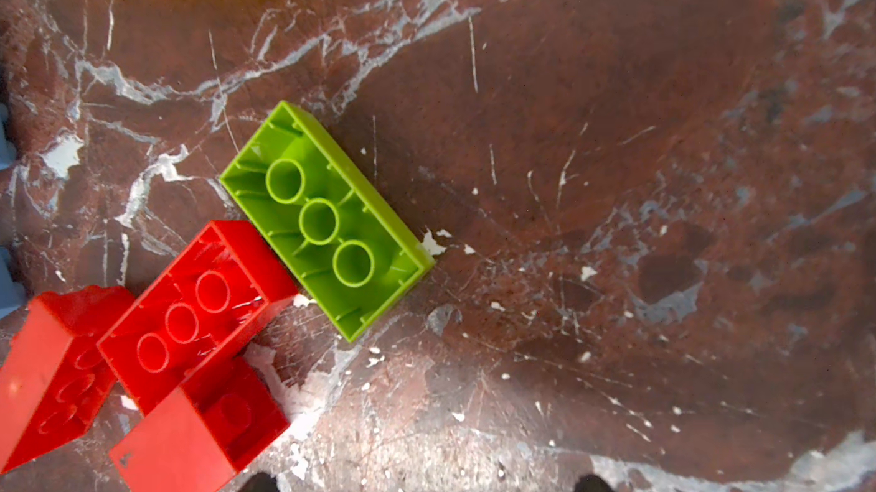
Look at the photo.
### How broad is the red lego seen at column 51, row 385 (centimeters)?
4.0 centimetres.

